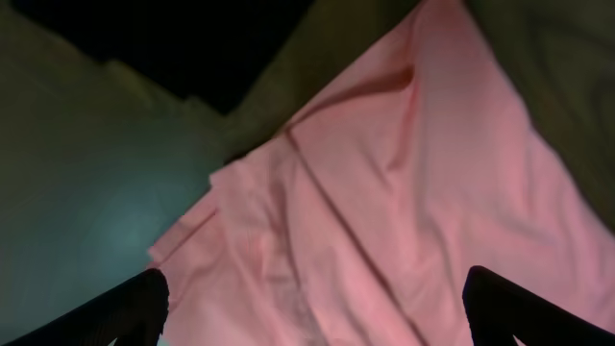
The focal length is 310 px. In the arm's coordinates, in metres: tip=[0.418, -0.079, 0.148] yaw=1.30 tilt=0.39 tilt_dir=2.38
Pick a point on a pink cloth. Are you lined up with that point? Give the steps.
Pink cloth: at (406, 186)
Where the gripper would land: (274, 199)
Gap right in the image ≈ 0.112 m
Gap up in the image ≈ 0.004 m
Image right, in the arm's axes = (cos(yaw), sin(yaw)) = (cos(1.30), sin(1.30)) = (0.267, 0.964)
Image up, in the arm's axes = (-sin(yaw), cos(yaw)) = (-0.964, 0.267)
Move = gap right * image right + gap up * image up = 0.112 * (0.267, 0.964) + 0.004 * (-0.964, 0.267) = (0.026, 0.109) m
New position = tip + move = (0.418, -0.079) + (0.026, 0.109) = (0.444, 0.030) m
Distance to move = sqrt(0.026^2 + 0.109^2) = 0.112 m
Lined up (within 0.02 m)? 0.112 >= 0.02, so no
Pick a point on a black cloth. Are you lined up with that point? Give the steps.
Black cloth: at (202, 44)
Where the gripper would land: (274, 199)
Gap right in the image ≈ -0.049 m
Gap up in the image ≈ 0.111 m
Image right, in the arm's axes = (cos(yaw), sin(yaw)) = (cos(1.30), sin(1.30)) = (0.267, 0.964)
Image up, in the arm's axes = (-sin(yaw), cos(yaw)) = (-0.964, 0.267)
Move = gap right * image right + gap up * image up = -0.049 * (0.267, 0.964) + 0.111 * (-0.964, 0.267) = (-0.120, -0.018) m
New position = tip + move = (0.418, -0.079) + (-0.120, -0.018) = (0.298, -0.097) m
Distance to move = sqrt((-0.120)^2 + (-0.018)^2) = 0.121 m
Lined up (within 0.02 m)? 0.121 >= 0.02, so no
